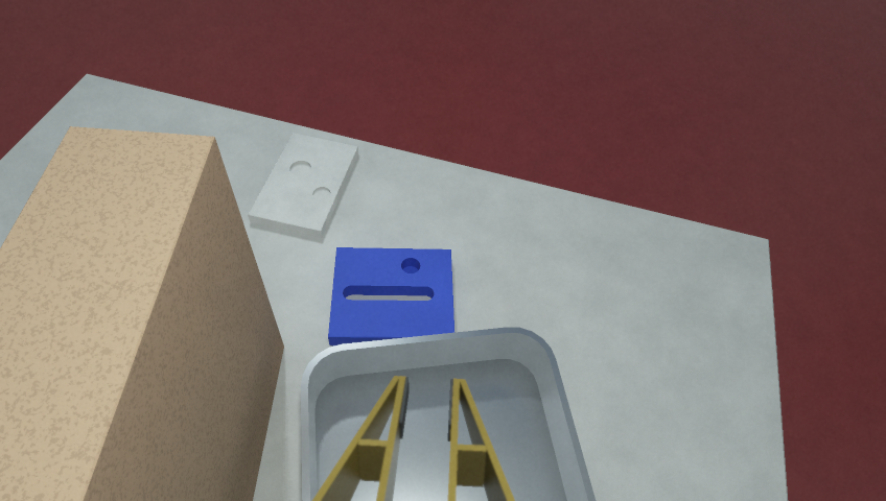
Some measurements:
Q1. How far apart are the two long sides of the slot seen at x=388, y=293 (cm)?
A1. approximately 1.5 cm

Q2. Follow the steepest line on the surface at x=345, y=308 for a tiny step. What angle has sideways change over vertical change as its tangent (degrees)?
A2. approximately 90 deg

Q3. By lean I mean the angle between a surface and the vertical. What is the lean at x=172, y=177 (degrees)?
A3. approximately 90 deg

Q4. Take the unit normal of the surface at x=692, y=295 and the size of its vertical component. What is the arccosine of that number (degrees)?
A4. approximately 0 deg

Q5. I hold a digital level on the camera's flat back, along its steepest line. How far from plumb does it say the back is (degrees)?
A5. approximately 54 deg

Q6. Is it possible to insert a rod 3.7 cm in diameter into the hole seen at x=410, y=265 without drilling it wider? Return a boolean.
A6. false

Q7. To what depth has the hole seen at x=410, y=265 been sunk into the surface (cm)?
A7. approximately 1.4 cm

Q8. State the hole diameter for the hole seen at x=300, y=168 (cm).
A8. approximately 2.2 cm

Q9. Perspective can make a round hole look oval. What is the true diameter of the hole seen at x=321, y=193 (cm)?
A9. approximately 1.7 cm

